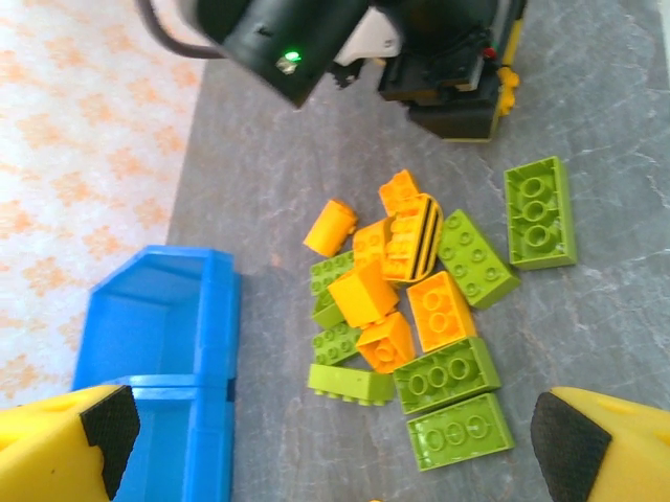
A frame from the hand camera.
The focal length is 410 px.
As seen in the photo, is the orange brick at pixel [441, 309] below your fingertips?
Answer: no
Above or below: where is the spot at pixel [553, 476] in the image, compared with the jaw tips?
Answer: below
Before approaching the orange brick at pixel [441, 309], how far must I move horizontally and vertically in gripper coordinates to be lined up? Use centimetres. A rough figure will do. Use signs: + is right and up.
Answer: 7, -8
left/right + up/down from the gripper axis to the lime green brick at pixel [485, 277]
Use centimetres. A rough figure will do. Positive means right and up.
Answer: 9, -6
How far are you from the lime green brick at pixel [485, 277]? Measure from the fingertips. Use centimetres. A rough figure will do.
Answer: 19
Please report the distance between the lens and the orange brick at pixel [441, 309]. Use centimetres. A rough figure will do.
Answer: 28
